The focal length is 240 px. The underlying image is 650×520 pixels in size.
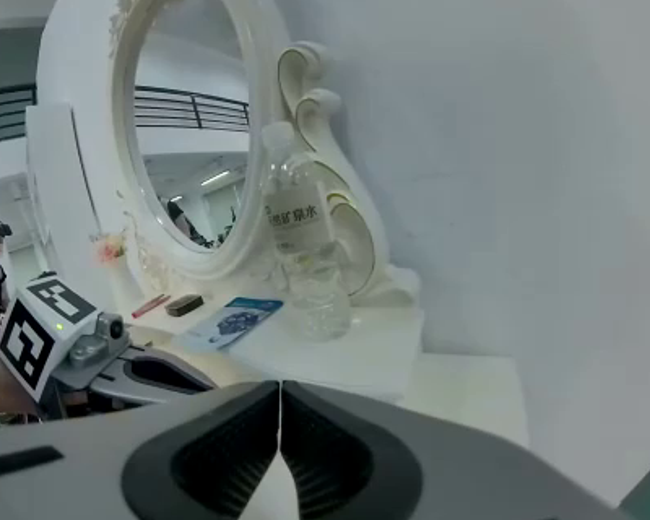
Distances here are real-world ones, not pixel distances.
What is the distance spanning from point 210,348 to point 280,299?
5.45 inches

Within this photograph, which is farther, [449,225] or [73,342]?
[449,225]

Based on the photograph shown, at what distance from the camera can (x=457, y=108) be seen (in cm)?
23.4

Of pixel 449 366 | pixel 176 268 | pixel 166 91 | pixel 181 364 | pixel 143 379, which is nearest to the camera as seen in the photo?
pixel 143 379

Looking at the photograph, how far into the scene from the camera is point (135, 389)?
14.1 cm

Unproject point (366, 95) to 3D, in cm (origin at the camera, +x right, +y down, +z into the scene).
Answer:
(5.5, -19.9, 26.9)

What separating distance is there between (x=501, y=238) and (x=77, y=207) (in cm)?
153.4

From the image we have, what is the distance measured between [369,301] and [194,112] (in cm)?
464.7

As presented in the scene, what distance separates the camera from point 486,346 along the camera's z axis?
29.8 cm

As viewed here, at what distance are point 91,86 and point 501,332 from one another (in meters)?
1.408

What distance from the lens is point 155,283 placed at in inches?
22.43

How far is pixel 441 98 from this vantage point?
9.35 inches

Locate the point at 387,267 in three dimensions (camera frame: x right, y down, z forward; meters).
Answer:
(0.077, 0.009, 0.301)

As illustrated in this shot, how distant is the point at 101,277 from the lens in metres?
0.924

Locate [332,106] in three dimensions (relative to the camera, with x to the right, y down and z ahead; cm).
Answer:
(1.3, -17.7, 26.0)

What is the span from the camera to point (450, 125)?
0.803 ft

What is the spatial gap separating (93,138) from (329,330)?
47.59 inches

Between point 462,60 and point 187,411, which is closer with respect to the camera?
point 187,411

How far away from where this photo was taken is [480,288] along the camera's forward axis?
0.938ft

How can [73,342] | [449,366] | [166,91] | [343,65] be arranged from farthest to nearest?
[166,91] > [449,366] > [343,65] > [73,342]

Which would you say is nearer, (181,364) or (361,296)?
(181,364)

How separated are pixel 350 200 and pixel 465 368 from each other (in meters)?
0.260

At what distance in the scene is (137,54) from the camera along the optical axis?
383mm
